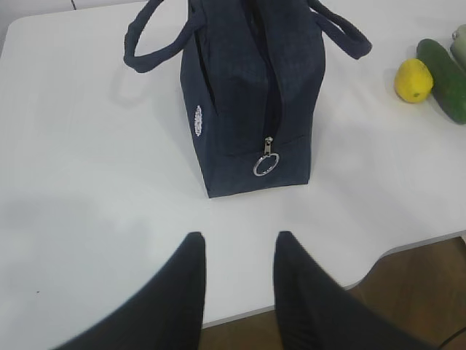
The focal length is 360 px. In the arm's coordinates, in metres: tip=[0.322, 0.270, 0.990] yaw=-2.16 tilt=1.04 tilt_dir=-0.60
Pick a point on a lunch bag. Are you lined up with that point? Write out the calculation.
Lunch bag: pixel (247, 94)
Spot straight below the gripper: below the picture
Error right in the picture: about 0.010 m
Error up in the picture: about 0.187 m
Picture right, in the arm's axes = (cos(yaw), sin(yaw)) = (cos(-2.16), sin(-2.16)) = (-0.556, -0.831)
Picture up, in the arm's axes = (-sin(yaw), cos(yaw)) = (0.831, -0.556)
Move = error right * picture right + error up * picture up = 0.010 * (-0.556, -0.831) + 0.187 * (0.831, -0.556) = (0.150, -0.112) m
New position = tip + move = (0.322, 0.270) + (0.150, -0.112) = (0.472, 0.158) m
Distance to move = sqrt(0.150^2 + (-0.112)^2) = 0.187 m
Lined up (within 0.02 m)? 0.187 >= 0.02, so no
